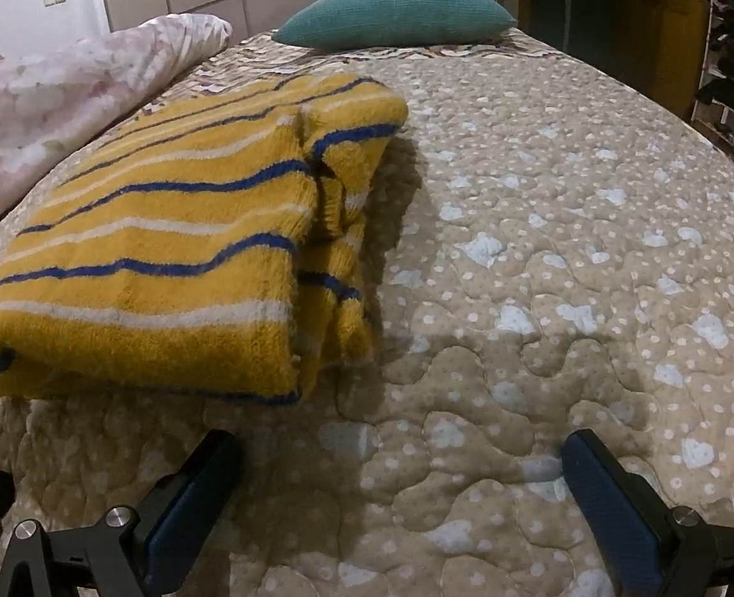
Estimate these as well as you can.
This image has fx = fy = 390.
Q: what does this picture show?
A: a folded yellow knit with blue and white stripes lies on a beige quilted bed, with a teal pillow and a floral cover further back and two gripper fingers in front.
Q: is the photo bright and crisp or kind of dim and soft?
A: it's kind of dim and a bit soft, with darker areas toward the back.
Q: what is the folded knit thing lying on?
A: it's lying on a beige quilted bed cover with a pale heart and dot pattern.
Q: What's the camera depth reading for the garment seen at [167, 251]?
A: 10.6 centimetres
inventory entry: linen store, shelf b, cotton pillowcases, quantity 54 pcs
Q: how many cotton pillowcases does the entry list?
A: the entry lists 54 pcs.
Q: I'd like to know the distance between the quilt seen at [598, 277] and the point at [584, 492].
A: 9.3 centimetres
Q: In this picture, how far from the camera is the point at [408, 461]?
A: 10.0 centimetres
